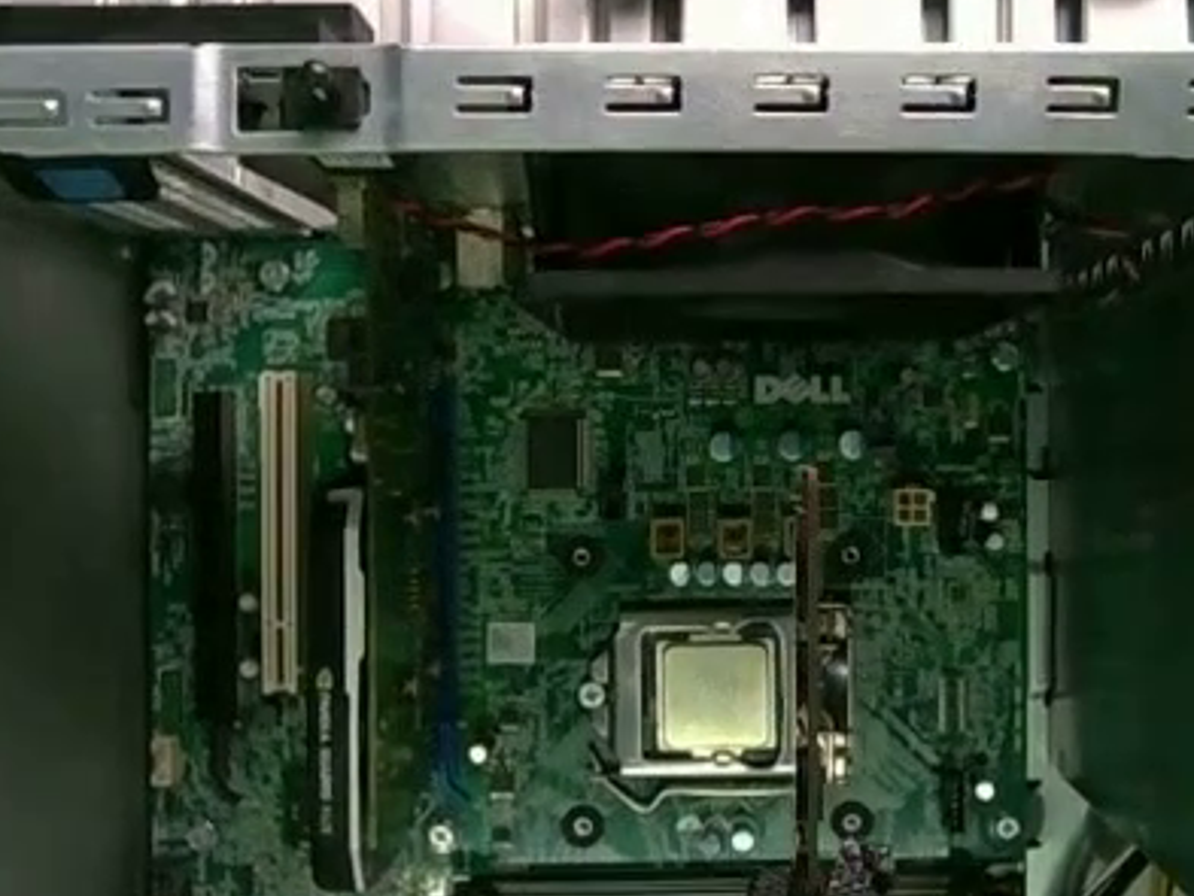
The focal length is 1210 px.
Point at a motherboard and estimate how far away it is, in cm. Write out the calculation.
Location: (475, 590)
Endpoints: (153, 683), (1025, 673)
Span in the image = sqrt((1025 - 153)^2 + (683 - 673)^2) = 872 px
Real span ≈ 24.2 cm
Distance from the camera = focal length * real span / span in the image = 1210 * 24.2 / 872 = 33.6 cm
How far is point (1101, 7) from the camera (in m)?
0.353
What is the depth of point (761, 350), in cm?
33.6
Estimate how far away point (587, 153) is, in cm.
19.5
